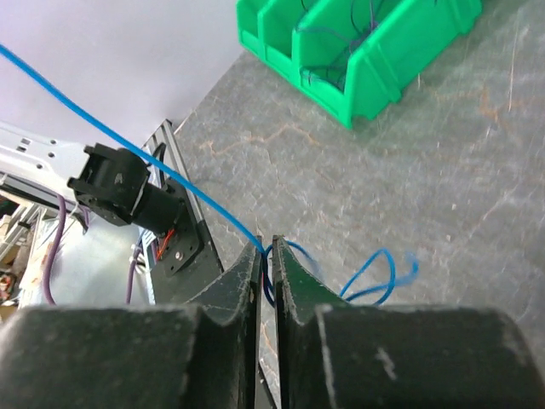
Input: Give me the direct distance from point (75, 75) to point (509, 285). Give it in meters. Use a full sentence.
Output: Point (75, 75) and point (509, 285) sit about 0.723 metres from each other.
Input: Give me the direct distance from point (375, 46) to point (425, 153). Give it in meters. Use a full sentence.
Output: Point (375, 46) and point (425, 153) sit about 0.103 metres from each other.
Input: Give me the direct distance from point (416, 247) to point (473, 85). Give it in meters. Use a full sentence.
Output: Point (416, 247) and point (473, 85) sit about 0.157 metres from each other.
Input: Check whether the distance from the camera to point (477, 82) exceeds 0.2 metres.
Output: yes
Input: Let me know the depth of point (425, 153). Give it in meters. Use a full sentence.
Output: Along the camera's viewing axis, point (425, 153) is 0.294 metres out.
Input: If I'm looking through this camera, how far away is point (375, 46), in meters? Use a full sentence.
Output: The scene depth at point (375, 46) is 0.285 metres.
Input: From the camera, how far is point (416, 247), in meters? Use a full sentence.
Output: The distance between the lens and point (416, 247) is 0.262 metres.
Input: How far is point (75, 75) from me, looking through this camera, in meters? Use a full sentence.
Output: The z-distance from the camera to point (75, 75) is 0.618 metres.
